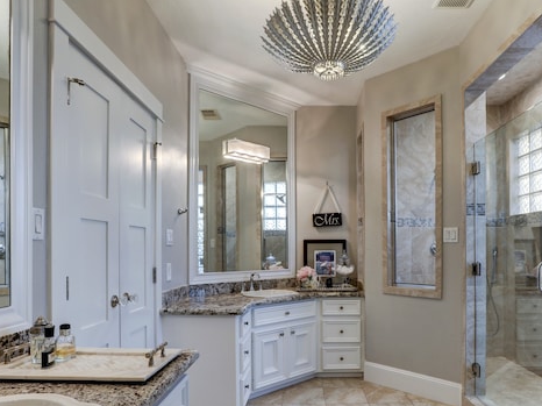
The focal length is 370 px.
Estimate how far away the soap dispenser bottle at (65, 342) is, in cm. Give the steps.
Endpoints: (65, 323), (65, 360)
Real span ~ 11.9 cm
Apparent span = 360 - 323 = 37 px
Distance = focal length * real span / apparent span = 370 * 11.9 / 37 = 119.0 cm
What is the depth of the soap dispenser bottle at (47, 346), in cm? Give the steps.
Endpoints: (50, 324), (46, 367)
Real span ~ 13.2 cm
Apparent span = sqrt((50 - 46)**2 + (367 - 324)**2) = 43 px
Distance = focal length * real span / apparent span = 370 * 13.2 / 43 = 113.6 cm
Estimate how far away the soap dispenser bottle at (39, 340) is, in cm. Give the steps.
Endpoints: (41, 316), (31, 362)
Real span ~ 14.3 cm
Apparent span = sqrt((41 - 31)**2 + (362 - 316)**2) = 47 px
Distance = focal length * real span / apparent span = 370 * 14.3 / 47 = 112.6 cm
